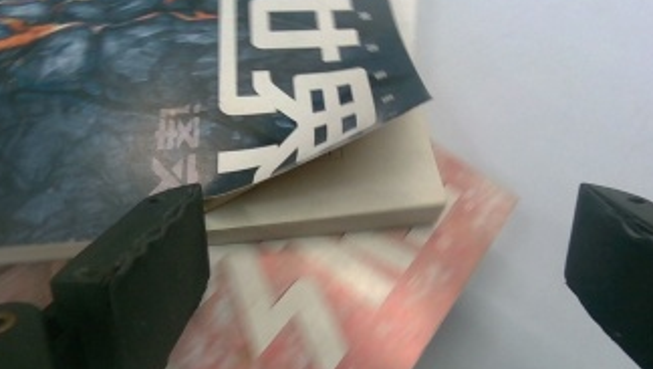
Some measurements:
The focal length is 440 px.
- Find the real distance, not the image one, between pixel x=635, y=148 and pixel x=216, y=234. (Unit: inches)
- ~6.1 in
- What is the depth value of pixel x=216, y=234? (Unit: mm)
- ~103 mm
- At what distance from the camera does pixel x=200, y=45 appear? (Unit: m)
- ~0.124 m
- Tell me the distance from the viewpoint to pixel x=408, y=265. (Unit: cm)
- ~10.5 cm
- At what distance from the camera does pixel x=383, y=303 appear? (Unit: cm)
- ~10.0 cm
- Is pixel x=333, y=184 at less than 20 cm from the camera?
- yes
